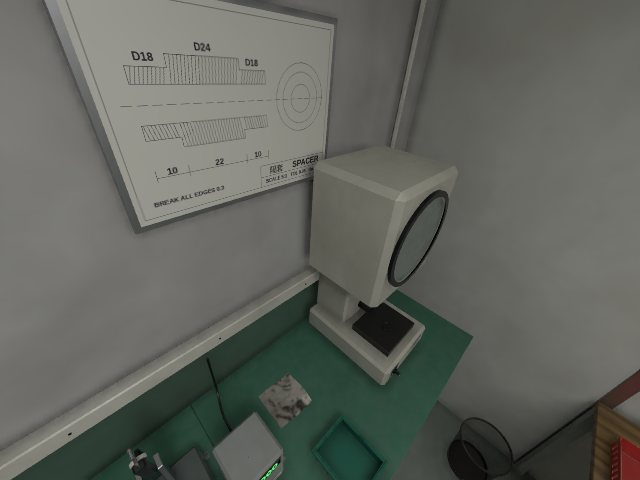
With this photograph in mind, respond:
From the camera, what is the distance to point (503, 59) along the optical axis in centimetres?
96.6

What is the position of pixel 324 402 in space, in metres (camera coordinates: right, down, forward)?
(0.018, 0.639, 1.032)

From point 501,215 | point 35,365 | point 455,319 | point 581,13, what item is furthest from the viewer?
point 455,319

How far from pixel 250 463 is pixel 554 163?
141.7 centimetres

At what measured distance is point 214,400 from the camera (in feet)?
3.322

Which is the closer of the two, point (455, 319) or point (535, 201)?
point (535, 201)

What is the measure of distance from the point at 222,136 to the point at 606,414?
1804 millimetres

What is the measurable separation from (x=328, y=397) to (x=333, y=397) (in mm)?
20

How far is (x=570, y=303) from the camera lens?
109.6 cm

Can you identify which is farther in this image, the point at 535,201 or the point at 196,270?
the point at 535,201

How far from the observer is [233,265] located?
85.9 centimetres

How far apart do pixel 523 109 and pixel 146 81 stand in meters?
1.202

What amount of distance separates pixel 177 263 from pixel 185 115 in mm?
376

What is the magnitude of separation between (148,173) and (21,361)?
476 millimetres

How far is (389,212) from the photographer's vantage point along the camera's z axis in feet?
2.306

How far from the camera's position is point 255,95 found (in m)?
0.649

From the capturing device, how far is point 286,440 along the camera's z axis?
92.2cm

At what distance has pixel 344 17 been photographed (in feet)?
2.456

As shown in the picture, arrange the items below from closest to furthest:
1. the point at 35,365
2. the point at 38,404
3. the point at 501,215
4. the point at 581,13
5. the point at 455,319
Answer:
the point at 35,365
the point at 38,404
the point at 581,13
the point at 501,215
the point at 455,319

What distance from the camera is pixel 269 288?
3.443 feet

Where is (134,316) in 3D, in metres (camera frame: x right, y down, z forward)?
(-0.487, 0.201, 0.689)

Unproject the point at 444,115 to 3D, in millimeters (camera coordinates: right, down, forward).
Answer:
(555, -555, 1170)

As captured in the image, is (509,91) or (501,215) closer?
(509,91)
